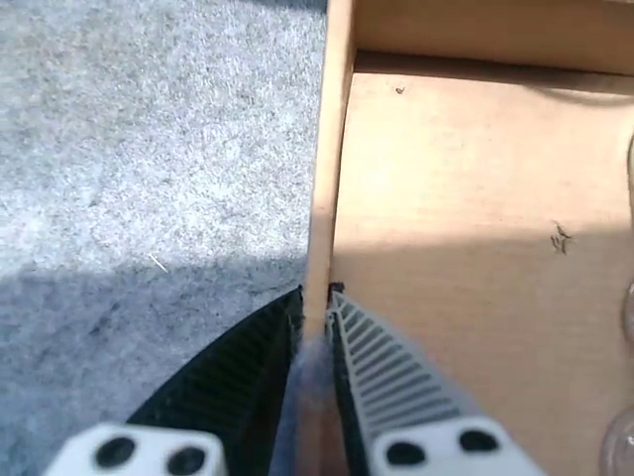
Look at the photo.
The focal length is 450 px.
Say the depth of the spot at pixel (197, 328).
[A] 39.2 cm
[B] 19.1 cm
[B] 19.1 cm
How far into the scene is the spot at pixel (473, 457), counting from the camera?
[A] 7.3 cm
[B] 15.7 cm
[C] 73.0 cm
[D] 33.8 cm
[A] 7.3 cm
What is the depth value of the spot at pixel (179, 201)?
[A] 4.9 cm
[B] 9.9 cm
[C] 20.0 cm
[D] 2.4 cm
[C] 20.0 cm
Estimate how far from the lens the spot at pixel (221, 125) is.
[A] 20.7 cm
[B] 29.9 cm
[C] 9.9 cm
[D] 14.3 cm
[A] 20.7 cm
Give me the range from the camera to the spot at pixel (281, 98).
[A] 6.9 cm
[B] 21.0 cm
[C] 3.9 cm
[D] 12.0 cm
[B] 21.0 cm
